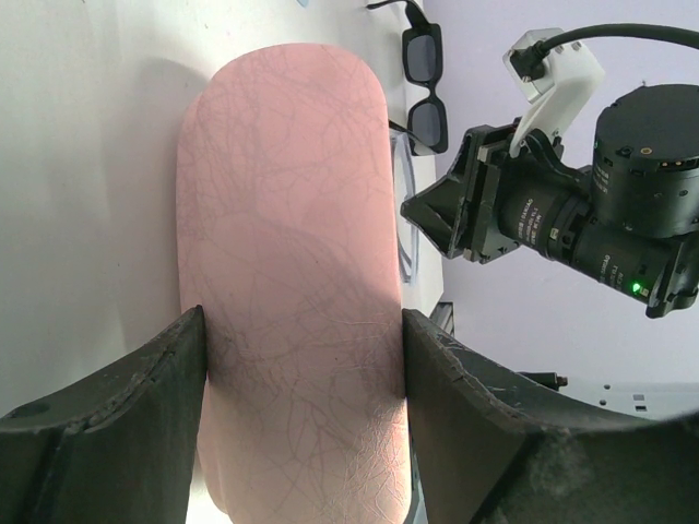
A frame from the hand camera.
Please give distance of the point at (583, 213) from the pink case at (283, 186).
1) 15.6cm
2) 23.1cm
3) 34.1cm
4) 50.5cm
2) 23.1cm
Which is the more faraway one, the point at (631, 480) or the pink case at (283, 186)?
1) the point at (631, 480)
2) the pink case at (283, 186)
2) the pink case at (283, 186)
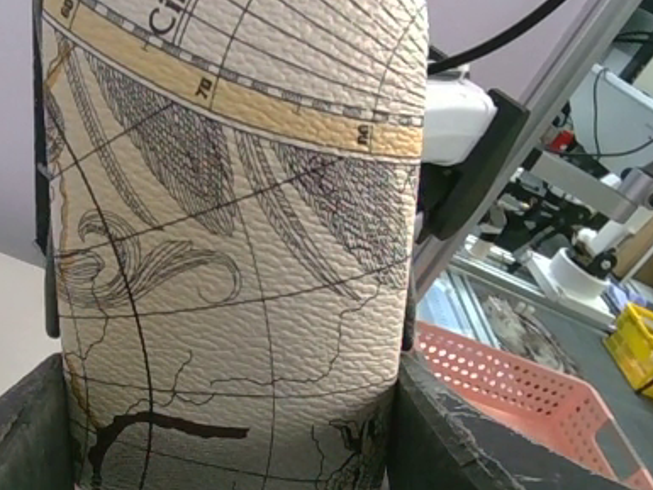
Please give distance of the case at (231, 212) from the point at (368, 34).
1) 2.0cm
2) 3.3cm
2) 3.3cm
